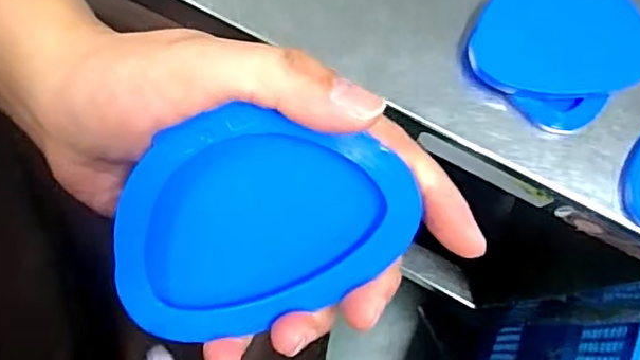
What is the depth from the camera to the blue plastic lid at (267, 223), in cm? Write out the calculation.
Opposite edges: (112, 223), (421, 223)
Real size across the view ≈ 9.5 cm
Apparent size = 421 - 112 = 309 px
Focal length ≈ 670 px
Distance from the camera = focal length × real size / apparent size = 670 × 9.5 / 309 = 20.6 cm
